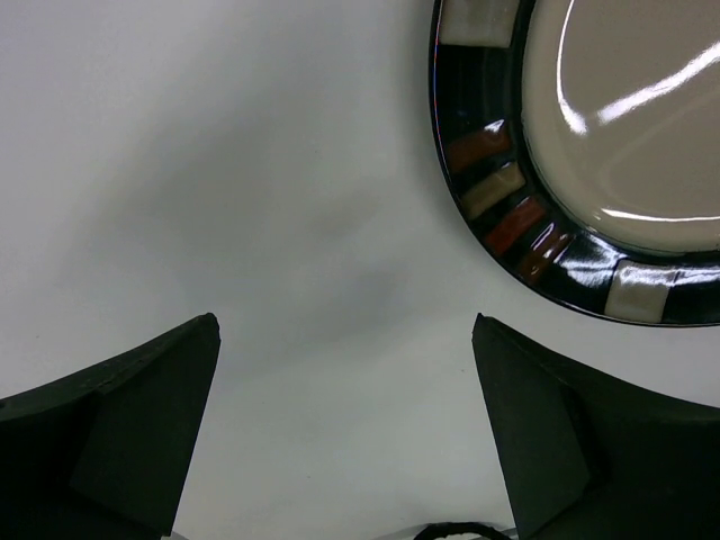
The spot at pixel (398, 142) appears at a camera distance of 7.2 in.
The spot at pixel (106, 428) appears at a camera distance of 3.3 in.
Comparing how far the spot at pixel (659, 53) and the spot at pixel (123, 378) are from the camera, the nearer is the spot at pixel (123, 378).
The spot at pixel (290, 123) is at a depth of 7.2 in.
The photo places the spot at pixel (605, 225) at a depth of 7.3 in.
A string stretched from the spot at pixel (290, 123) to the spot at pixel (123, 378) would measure 4.9 in.
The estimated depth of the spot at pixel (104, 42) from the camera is 6.7 in.
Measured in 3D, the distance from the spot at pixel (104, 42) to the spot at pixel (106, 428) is 6.2 in.
